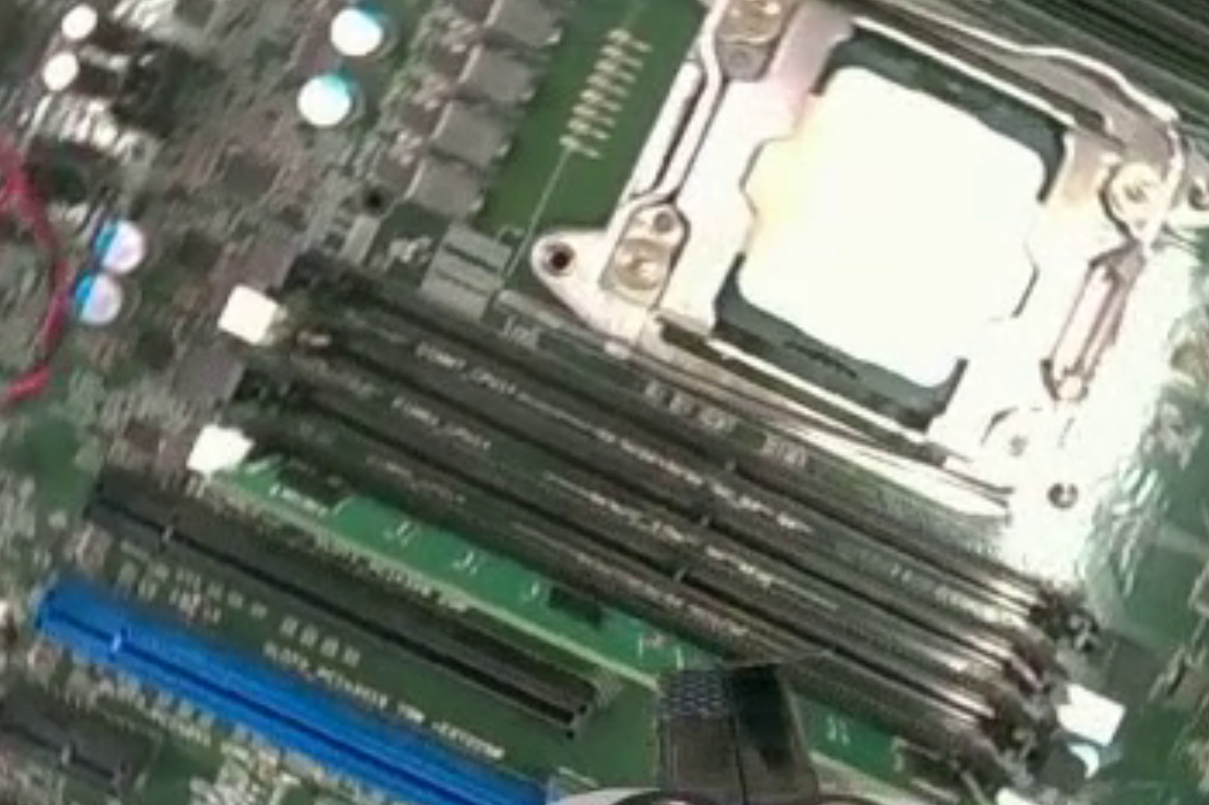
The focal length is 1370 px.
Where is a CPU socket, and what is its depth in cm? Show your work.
Position in the image: (889, 215)
Endpoints: (662, 111), (1118, 326)
Size in the image = √((1118 − 662)² + (326 − 111)²) = 504 px
Real size ≈ 8.4 cm
Distance = focal length × real size ÷ size in the image = 1370 × 8.4 ÷ 504 = 22.8 cm
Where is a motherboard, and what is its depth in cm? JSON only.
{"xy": [720, 146], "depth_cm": 22.4}
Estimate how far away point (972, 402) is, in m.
0.226
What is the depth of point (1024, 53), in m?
0.225
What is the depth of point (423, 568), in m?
0.202
